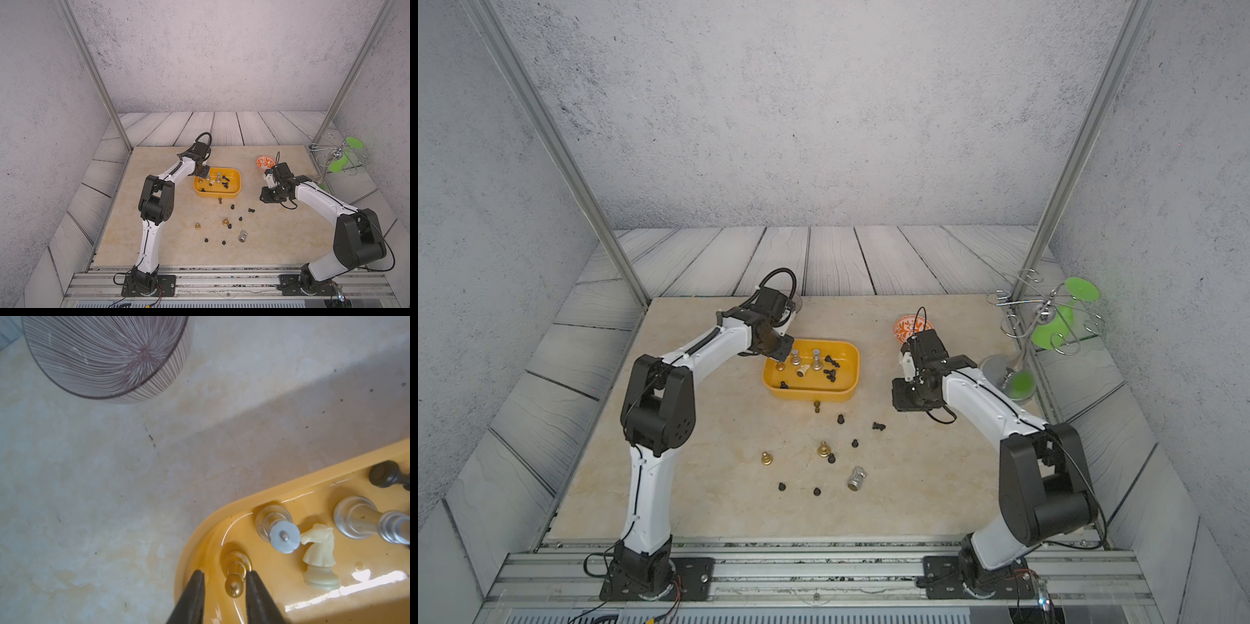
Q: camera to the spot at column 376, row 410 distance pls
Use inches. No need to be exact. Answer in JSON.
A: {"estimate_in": 5}
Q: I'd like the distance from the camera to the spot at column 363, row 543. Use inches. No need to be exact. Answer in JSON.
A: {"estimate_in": 5}
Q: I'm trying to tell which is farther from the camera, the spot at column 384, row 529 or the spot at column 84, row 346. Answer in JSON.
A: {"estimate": "spot at column 84, row 346"}
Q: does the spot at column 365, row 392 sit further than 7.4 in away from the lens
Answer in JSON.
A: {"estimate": false}
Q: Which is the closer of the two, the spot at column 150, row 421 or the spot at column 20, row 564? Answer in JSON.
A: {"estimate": "spot at column 150, row 421"}
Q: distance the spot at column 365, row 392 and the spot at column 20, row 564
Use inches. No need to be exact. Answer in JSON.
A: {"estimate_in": 14}
